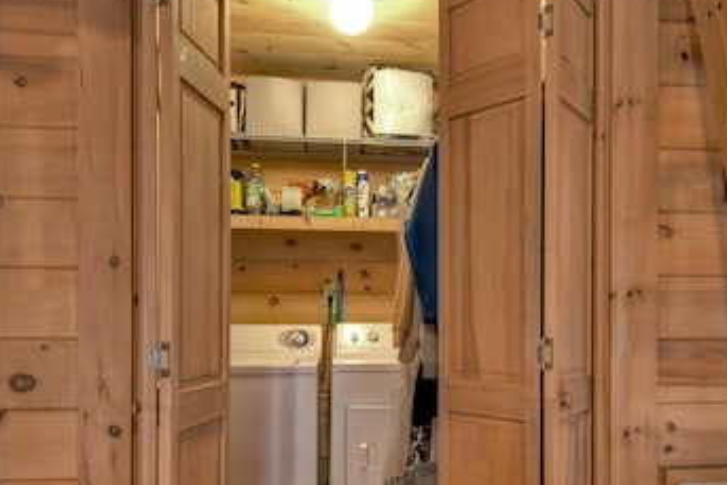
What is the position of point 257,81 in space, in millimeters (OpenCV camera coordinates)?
(-454, -692, 2854)

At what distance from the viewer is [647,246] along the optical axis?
1.58m

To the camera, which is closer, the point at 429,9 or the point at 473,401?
the point at 473,401

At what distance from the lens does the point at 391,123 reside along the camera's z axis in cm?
278

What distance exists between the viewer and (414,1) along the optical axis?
8.22 ft

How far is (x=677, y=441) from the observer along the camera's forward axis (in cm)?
154

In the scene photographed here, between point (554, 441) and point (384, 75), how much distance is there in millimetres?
1899

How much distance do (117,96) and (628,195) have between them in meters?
1.29

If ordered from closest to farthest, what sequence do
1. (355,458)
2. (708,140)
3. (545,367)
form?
(545,367)
(708,140)
(355,458)

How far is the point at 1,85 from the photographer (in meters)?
1.59

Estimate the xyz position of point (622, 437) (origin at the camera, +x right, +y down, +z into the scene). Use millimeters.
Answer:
(663, 499, 1522)

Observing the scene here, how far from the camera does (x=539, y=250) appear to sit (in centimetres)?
140

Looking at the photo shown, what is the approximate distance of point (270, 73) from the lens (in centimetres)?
308

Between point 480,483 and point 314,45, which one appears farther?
point 314,45

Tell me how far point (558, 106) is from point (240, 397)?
156 cm

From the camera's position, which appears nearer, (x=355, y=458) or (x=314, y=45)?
(x=355, y=458)

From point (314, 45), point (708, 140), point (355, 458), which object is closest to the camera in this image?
point (708, 140)

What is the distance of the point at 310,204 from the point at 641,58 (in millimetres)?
1587

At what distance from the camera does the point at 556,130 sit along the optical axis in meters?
1.41

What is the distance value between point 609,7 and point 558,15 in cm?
28

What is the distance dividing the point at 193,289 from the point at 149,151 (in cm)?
32

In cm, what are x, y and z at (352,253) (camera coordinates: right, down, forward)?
(-4, 6, 297)

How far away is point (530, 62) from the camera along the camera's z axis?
1.45 m
